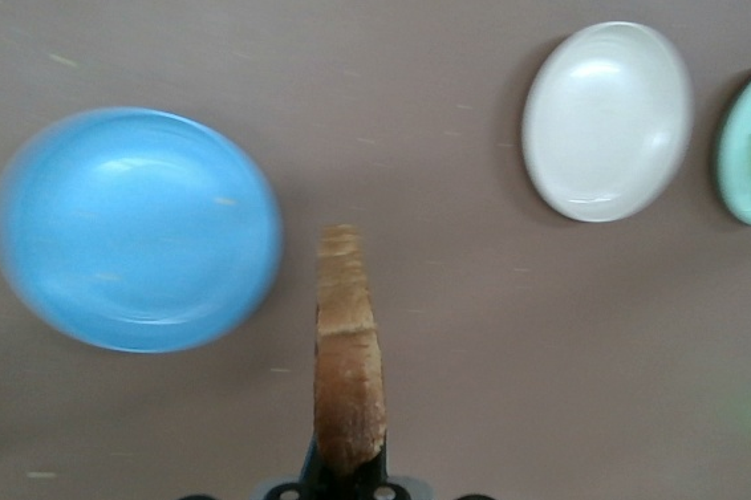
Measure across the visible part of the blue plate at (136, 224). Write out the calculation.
True size ≈ 19.5 cm
Edge pixels: (136, 109), (136, 350)
Apparent size = 350 − 109 = 241 px
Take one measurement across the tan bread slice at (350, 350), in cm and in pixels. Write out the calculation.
True size ≈ 1.6 cm
Edge pixels: (316, 350), (378, 350)
Apparent size = 378 − 316 = 62 px
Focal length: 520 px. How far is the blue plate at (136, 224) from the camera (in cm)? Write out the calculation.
Distance = focal length × true size / apparent size = 520 × 19.5 / 241 = 42.1 cm
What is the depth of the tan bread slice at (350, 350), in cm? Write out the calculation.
Distance = focal length × true size / apparent size = 520 × 1.6 / 62 = 13.4 cm
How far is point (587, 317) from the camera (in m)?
0.608
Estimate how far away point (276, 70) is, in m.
0.427
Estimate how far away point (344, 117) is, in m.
0.456
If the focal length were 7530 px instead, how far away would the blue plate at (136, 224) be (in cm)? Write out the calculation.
Distance = focal length × true size / apparent size = 7530 × 19.5 / 241 = 609.3 cm
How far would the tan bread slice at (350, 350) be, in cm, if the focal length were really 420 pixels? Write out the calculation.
Distance = focal length × true size / apparent size = 420 × 1.6 / 62 = 10.8 cm
